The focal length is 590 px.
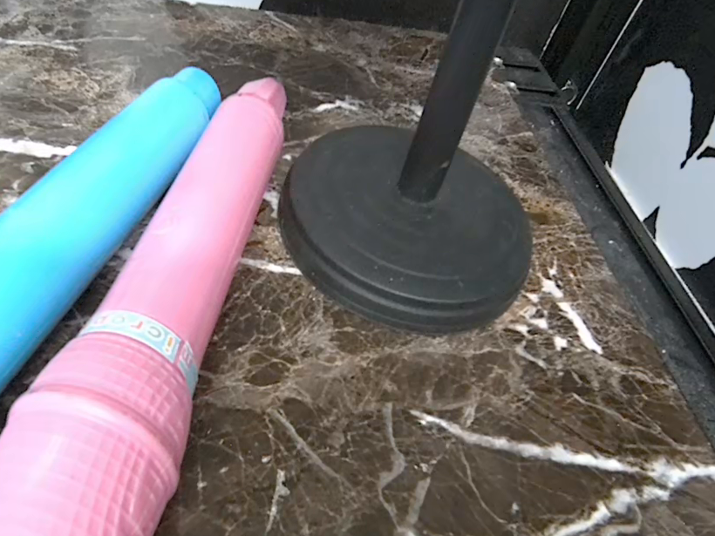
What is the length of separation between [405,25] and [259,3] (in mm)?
104

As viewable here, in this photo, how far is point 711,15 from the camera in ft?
1.303

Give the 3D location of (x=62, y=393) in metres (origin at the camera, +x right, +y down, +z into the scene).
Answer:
(-0.071, 0.028, 0.128)

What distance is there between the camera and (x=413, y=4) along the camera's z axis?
0.440 meters

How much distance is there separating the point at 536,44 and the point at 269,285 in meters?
0.332

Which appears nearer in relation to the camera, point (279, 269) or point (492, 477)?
point (492, 477)

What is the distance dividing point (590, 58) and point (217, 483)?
16.12 inches

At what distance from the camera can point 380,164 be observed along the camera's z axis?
27.0 centimetres

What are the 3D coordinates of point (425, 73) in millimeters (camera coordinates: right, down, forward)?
(36, -104, 379)

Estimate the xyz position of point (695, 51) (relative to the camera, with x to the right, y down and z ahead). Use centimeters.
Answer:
(19.2, -11.3, 40.2)

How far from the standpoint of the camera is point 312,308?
229mm

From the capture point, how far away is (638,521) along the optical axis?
0.206 m

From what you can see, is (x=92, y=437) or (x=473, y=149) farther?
(x=473, y=149)

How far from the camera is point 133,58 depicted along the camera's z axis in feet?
1.020

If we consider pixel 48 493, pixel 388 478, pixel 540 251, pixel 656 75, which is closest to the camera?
pixel 48 493

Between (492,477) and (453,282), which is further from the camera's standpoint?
(453,282)

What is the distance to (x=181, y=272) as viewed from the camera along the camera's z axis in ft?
0.575

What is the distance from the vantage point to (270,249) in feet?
0.796

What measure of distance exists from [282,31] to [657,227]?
0.851 ft

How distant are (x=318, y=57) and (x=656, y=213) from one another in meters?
0.232

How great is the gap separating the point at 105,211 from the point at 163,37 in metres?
0.176

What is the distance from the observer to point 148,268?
0.173m

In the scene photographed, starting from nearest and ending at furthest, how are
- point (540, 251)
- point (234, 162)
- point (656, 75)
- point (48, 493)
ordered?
point (48, 493)
point (234, 162)
point (540, 251)
point (656, 75)
